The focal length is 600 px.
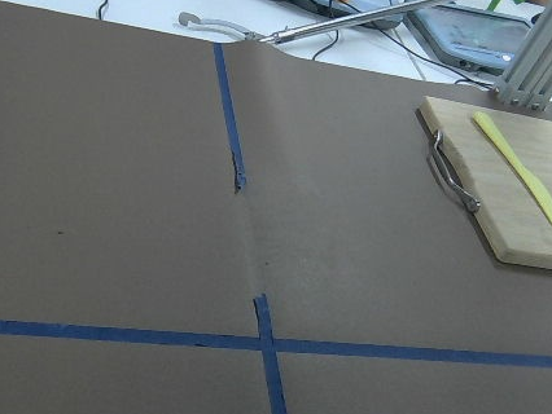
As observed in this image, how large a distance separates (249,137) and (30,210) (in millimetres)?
223

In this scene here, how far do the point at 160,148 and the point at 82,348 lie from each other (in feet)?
0.694

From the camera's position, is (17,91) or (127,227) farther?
(17,91)

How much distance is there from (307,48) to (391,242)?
54.0 centimetres

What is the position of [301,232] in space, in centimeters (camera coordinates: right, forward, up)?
(2.0, 50.0, -2.1)

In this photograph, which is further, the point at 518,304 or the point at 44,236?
the point at 518,304

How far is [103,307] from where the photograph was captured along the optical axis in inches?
15.24

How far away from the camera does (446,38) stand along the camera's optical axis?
1110 mm

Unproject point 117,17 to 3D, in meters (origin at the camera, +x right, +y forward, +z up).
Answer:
(-0.235, 0.870, 0.282)

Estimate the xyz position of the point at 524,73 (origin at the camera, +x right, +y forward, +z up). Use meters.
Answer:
(0.299, 0.751, 0.163)

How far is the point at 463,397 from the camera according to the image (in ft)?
1.410

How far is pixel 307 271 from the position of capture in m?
0.471

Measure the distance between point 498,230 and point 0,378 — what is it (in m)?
0.424

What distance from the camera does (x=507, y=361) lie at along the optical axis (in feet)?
1.537

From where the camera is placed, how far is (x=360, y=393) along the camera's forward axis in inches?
15.95

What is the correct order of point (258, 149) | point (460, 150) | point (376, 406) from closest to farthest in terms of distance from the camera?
point (376, 406) < point (258, 149) < point (460, 150)

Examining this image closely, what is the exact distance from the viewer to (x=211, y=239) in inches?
18.19

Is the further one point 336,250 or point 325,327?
point 336,250

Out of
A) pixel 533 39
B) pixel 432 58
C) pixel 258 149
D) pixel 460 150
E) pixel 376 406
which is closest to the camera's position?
pixel 376 406

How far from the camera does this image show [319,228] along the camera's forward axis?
51.1cm

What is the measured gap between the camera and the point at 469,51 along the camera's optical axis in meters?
1.096

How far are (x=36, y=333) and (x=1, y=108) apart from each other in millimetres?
228

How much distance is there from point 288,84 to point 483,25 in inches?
28.27
